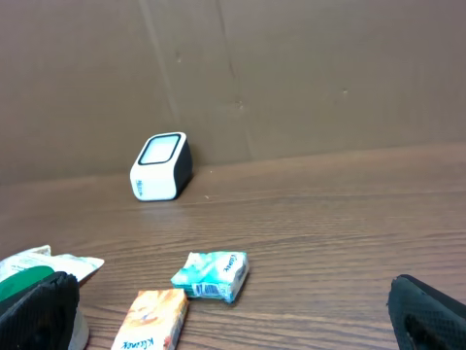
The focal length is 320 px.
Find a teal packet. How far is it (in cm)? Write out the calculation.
Location: (211, 276)
Endpoints: (172, 277), (245, 277)
Apparent size = 245 - 172 = 73 px
True size ≈ 7.8 cm
Distance from the camera = focal length × true size / apparent size = 320 × 7.8 / 73 = 34.2 cm
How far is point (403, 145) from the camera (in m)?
0.57
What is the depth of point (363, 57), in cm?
51.9
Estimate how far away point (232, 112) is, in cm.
61.9
